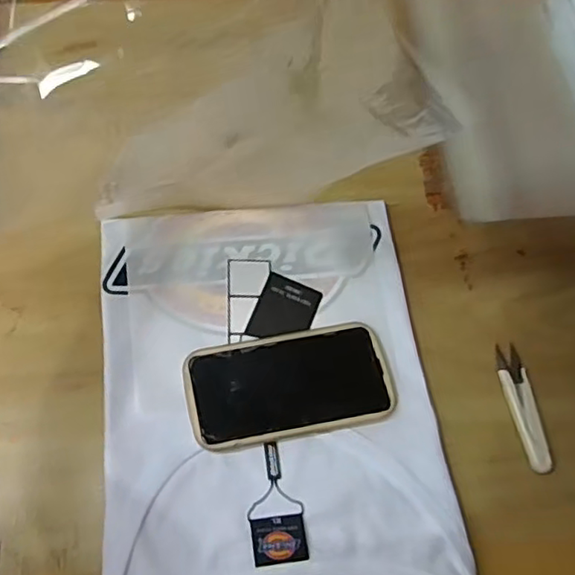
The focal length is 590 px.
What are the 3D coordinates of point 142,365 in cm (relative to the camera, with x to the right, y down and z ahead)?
(-12.0, 6.4, 46.1)

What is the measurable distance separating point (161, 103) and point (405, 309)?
0.268 metres

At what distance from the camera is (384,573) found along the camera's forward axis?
43.3 centimetres

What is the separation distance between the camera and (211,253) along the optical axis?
0.512 metres

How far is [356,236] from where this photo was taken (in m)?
0.537

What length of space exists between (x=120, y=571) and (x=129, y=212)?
29.2 centimetres

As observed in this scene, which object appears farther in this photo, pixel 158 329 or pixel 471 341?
pixel 471 341

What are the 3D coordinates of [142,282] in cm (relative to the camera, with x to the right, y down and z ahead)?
(-12.7, -0.4, 48.8)

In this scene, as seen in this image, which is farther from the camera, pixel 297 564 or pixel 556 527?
pixel 556 527

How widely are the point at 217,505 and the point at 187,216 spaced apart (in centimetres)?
24.5

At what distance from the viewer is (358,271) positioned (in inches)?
20.76

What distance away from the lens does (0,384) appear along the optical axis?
1.486 feet

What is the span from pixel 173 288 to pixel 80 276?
8.5 centimetres

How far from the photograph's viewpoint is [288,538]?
425 millimetres

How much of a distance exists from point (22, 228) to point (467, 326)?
39.7 centimetres

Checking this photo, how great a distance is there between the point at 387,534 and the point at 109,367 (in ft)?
0.805

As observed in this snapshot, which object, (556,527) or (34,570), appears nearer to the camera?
(34,570)

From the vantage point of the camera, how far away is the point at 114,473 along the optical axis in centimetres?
41.9

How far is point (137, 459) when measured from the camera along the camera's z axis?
1.411ft

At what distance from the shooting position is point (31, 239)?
49.9 centimetres

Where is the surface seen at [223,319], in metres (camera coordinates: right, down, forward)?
(-0.058, 0.028, 0.494)
